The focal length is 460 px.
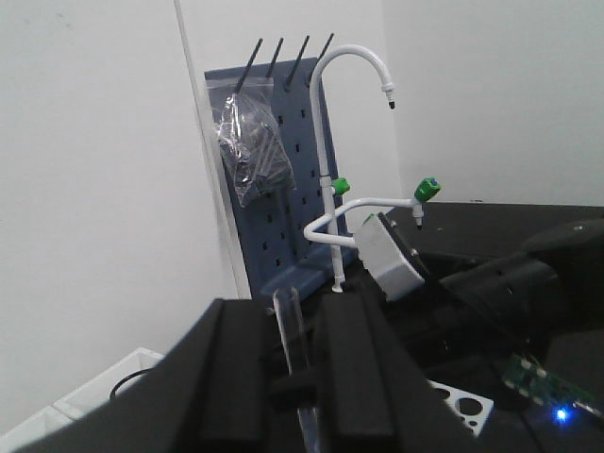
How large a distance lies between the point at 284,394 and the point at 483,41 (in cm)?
136.2

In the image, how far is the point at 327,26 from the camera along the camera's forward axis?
1272 millimetres

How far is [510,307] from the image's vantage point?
323 millimetres

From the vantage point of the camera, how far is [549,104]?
1323 mm

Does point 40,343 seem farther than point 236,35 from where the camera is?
No

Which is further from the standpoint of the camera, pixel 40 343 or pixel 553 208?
pixel 553 208

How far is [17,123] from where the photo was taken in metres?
0.682

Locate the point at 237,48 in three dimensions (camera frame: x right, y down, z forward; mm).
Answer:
(-125, -350, 1012)

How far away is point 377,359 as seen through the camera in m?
0.090

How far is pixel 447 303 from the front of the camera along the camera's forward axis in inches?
13.18

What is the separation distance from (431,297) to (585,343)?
2.009 feet

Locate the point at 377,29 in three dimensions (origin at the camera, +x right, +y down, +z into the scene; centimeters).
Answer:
(26.3, -57.4, 149.0)

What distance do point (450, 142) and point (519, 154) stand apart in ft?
0.694

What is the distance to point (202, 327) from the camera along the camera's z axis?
105mm

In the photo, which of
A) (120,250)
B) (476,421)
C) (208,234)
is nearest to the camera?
(476,421)

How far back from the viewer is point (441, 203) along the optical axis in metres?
1.611

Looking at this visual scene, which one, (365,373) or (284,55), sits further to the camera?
(284,55)

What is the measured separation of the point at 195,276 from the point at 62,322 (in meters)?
0.271

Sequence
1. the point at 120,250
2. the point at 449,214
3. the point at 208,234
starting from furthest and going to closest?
the point at 449,214 > the point at 208,234 > the point at 120,250

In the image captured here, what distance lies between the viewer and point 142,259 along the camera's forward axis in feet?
2.803

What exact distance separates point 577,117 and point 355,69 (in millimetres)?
629

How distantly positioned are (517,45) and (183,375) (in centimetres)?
147.8

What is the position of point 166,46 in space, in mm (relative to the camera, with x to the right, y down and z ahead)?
(-242, -307, 877)
